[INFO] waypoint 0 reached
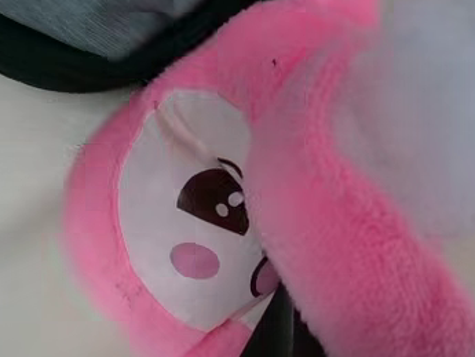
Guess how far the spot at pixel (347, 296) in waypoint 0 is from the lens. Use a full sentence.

The spot at pixel (347, 296) in waypoint 0 appears at a camera distance of 6.1 centimeters.

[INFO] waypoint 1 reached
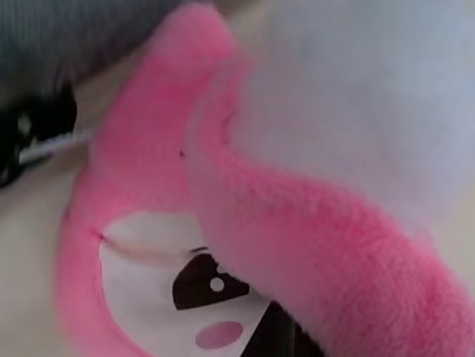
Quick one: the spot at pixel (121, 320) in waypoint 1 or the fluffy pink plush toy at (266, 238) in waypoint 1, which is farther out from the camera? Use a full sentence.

Of the pair the fluffy pink plush toy at (266, 238) in waypoint 1 and the spot at pixel (121, 320) in waypoint 1, the one farther out is the spot at pixel (121, 320) in waypoint 1.

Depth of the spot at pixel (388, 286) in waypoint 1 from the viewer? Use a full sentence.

Relative to the camera, the spot at pixel (388, 286) in waypoint 1 sits at a depth of 6.0 centimeters.

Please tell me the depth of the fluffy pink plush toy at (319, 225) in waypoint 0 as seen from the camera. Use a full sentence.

From the lens, the fluffy pink plush toy at (319, 225) in waypoint 0 is about 6.7 centimeters away.

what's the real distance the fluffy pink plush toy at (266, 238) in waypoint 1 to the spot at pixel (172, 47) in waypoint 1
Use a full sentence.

From the fluffy pink plush toy at (266, 238) in waypoint 1 to the spot at pixel (172, 47) in waypoint 1 it is 4.5 centimeters.

